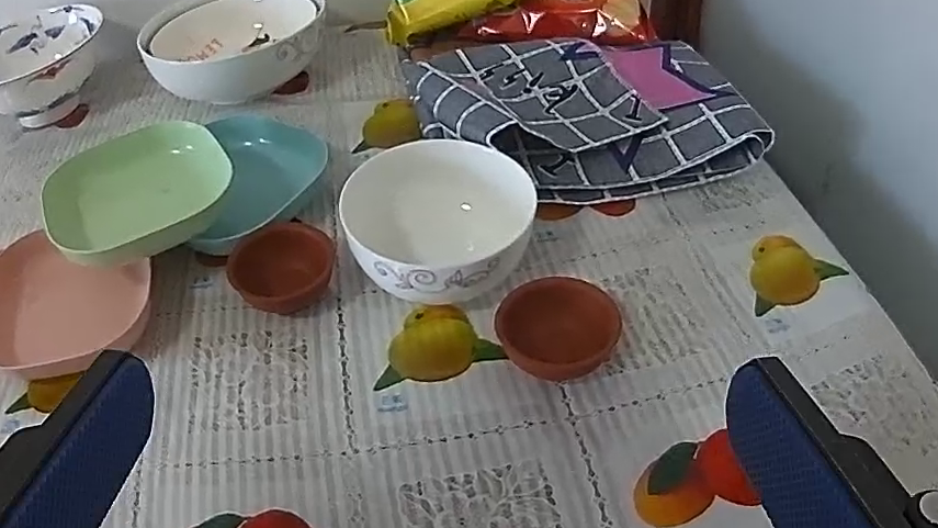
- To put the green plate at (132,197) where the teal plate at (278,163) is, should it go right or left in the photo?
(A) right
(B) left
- (A)
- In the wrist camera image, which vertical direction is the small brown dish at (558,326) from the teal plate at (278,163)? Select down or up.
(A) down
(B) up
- (A)
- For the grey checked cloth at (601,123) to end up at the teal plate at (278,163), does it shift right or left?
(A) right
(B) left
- (B)
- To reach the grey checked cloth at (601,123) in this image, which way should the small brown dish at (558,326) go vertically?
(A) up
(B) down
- (A)
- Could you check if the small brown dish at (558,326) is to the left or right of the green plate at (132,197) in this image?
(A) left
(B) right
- (B)
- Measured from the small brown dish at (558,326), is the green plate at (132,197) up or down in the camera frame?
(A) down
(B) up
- (B)
